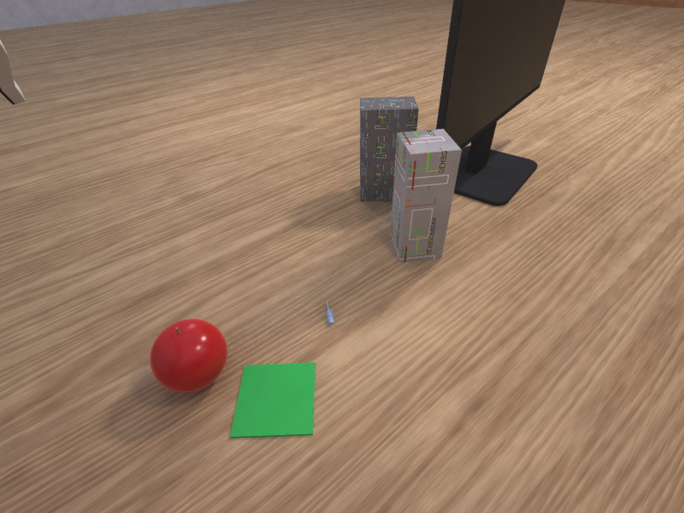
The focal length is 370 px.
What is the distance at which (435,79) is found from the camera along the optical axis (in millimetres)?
1362

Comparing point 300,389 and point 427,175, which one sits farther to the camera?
point 427,175

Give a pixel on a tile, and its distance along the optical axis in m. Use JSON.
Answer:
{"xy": [275, 401], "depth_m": 0.422}

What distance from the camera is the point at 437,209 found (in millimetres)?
539

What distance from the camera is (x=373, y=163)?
0.688 meters

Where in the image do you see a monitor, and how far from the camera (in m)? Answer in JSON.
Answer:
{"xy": [491, 85], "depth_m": 0.629}

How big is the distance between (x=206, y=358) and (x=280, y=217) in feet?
1.176

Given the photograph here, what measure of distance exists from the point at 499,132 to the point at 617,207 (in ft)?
1.235

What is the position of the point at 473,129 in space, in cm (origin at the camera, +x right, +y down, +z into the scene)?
(22.7, -22.0, 64.3)

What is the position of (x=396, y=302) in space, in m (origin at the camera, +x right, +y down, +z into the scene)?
(0.078, 0.066, 0.535)

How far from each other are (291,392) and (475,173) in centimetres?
59.9

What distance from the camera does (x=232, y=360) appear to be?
468mm

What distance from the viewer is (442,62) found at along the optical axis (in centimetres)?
153.4

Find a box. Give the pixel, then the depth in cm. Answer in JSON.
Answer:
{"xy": [382, 142], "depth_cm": 66.1}

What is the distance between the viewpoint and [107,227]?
700 millimetres

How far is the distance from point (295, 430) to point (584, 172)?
795mm

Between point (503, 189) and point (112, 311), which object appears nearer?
point (112, 311)

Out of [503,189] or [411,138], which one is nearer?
[411,138]

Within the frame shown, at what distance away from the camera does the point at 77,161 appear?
3.038ft

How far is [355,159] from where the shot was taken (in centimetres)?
88.5
